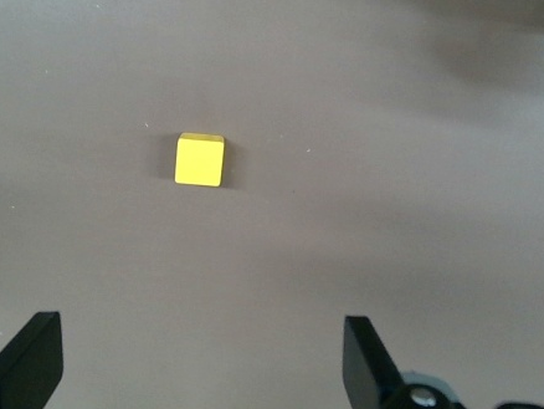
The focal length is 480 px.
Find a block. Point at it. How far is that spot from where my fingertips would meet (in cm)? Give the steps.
Where the fingertips would meet: pixel (207, 327), depth: about 16.4 cm
Block: pixel (199, 160), depth: about 52.2 cm
Ahead = object depth - fingertip depth = 52.2 - 16.4 = 35.8 cm
Right of the fingertips: about -3.2 cm
Down from the fingertips: about -5.0 cm
Distance = sqrt(ahead^2 + right^2 + down^2) = sqrt(35.8^2 + (-3.2)^2 + (-5.0)^2) = 36.3 cm
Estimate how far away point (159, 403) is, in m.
0.635
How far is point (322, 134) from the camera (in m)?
0.568
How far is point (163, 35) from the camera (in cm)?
54.6
